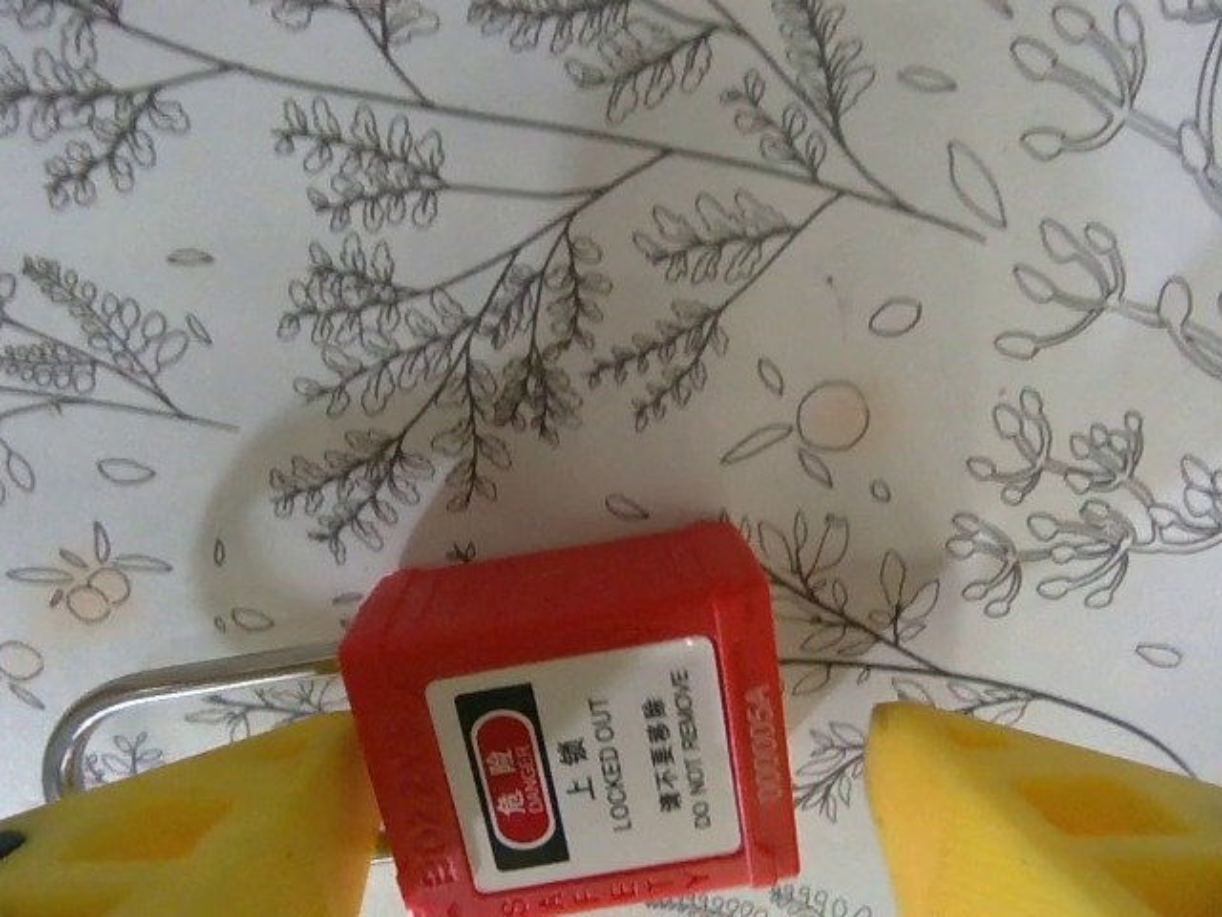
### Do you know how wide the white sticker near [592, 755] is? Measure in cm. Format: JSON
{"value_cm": 3.0}

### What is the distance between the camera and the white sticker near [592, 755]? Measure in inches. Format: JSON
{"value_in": 3.1}

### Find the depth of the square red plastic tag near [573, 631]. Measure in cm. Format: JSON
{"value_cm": 7.7}

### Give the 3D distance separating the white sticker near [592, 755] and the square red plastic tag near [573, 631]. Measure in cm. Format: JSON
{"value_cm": 1.4}

